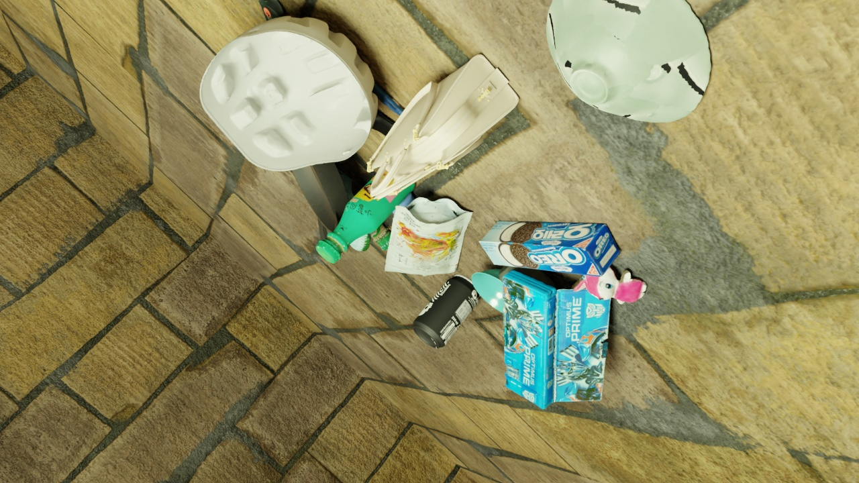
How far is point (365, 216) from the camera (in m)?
1.04
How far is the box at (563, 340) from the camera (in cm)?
101.1
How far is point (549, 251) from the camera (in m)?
0.90
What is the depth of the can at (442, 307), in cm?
127.5
